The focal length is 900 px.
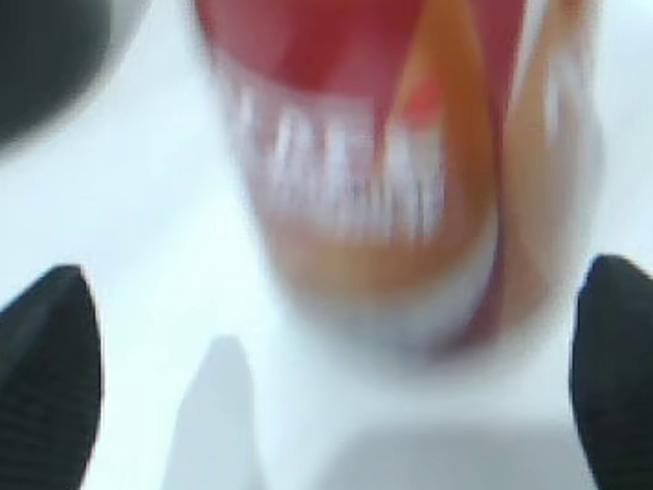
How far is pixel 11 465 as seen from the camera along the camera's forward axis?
0.303 feet

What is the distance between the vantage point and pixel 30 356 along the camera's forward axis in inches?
3.88

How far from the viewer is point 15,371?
0.310 ft

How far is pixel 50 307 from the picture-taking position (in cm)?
10.7

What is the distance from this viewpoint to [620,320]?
10.2 cm
